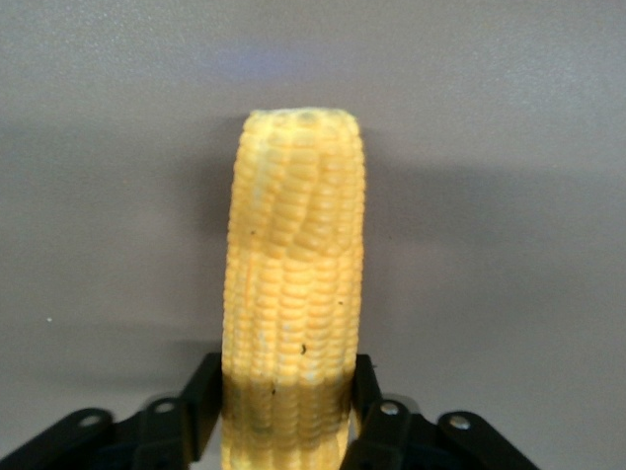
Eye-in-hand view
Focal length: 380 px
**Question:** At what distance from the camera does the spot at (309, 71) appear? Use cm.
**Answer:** 13.7

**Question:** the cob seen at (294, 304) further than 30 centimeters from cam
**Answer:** no

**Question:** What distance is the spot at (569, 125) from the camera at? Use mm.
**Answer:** 151

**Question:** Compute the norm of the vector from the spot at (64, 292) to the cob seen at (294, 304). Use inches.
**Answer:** 3.9

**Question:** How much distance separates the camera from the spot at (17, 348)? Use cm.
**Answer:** 15.8

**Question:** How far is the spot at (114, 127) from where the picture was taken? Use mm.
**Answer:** 137

